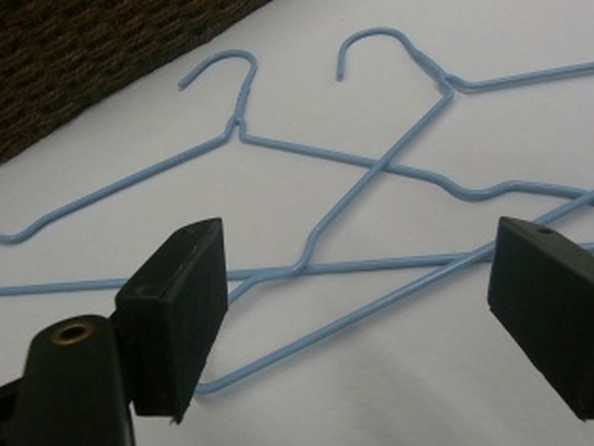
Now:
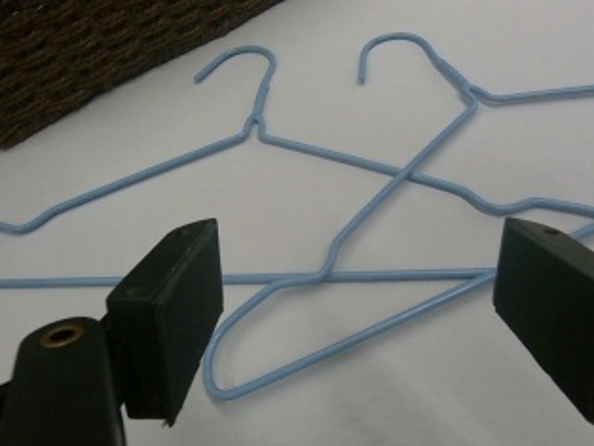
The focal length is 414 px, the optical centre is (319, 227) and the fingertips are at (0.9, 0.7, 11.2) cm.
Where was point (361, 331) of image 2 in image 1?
[338, 320]
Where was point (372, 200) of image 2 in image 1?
[348, 192]
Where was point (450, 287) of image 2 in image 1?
[425, 274]
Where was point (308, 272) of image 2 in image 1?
[285, 266]
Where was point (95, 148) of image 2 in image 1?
[85, 158]
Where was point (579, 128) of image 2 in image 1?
[556, 109]
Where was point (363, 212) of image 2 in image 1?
[339, 205]
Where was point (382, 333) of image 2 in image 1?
[358, 321]
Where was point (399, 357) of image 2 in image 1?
[377, 344]
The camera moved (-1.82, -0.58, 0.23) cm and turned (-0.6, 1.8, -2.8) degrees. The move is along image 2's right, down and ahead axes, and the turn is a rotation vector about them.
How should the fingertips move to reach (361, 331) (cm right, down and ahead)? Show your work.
Match in image 1: (338, 320)
Lens distortion: small
Corrected for the turn = (338, 320) rotated by (0.6, -1.8, 2.8) degrees = (321, 316)
Shift in x = 321 − 361 = -40 px
Pixels from centre = 321 − 319 = 2 px
Depth = (focal length × move right − pixels from centre × move ahead) ÷ shift = (414 × (-1.82) − 2 × 0.23) ÷ (-40) = (-753.48 − 0.46) ÷ (-40) = -753.94 ÷ (-40) = 18.8 cm
Right of the camera = (x − centre x) × depth ÷ focal length = (361 − 319) × 18.8 ÷ 414 = 1.9 cm
Down from the camera = (y − centre y) × depth ÷ focal length = (331 − 227) × 18.8 ÷ 414 = 4.7 cm
Offset = (right, down, depth) − fingertips = (1.9, 4.7, 18.8) − (0.9, 0.7, 11.2) = (1.0, 4.0, 7.6) cm
Between the fingers? no
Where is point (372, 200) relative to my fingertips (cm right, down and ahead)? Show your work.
Match in image 1: (348, 192)
Lens distortion: small
Corrected for the turn = (348, 192) rotated by (0.6, -1.8, 2.8) degrees = (337, 189)
Shift in x = 337 − 372 = -35 px
Pixels from centre = 337 − 319 = 18 px
Depth = (focal length × move right − pixels from centre × move ahead) ÷ shift = (414 × (-1.82) − 18 × 0.23) ÷ (-35) = (-753.48 − 4.14) ÷ (-35) = -757.62 ÷ (-35) = 21.6 cm
Right of the camera = (x − centre x) × depth ÷ focal length = (372 − 319) × 21.6 ÷ 414 = 2.8 cm
Down from the camera = (y − centre y) × depth ÷ focal length = (200 − 227) × 21.6 ÷ 414 = -1.4 cm
Offset = (right, down, depth) − fingertips = (2.8, -1.4, 21.6) − (0.9, 0.7, 11.2) = (1.9, -2.1, 10.4) cm
Between the fingers? no
